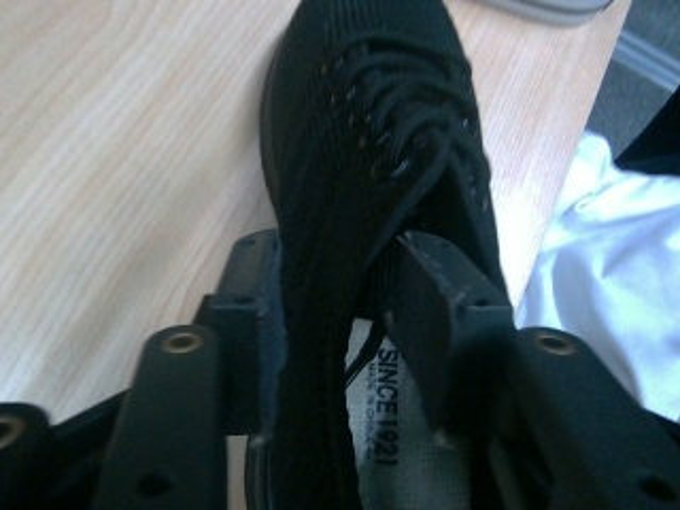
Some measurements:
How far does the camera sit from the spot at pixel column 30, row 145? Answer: Around 20.2 centimetres
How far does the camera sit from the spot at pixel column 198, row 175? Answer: Around 21.6 centimetres
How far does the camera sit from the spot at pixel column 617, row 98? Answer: Around 111.4 centimetres
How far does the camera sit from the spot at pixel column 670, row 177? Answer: Around 35.2 centimetres
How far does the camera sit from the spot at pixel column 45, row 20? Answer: Around 22.4 centimetres
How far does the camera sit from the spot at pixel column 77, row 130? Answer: Around 20.9 centimetres
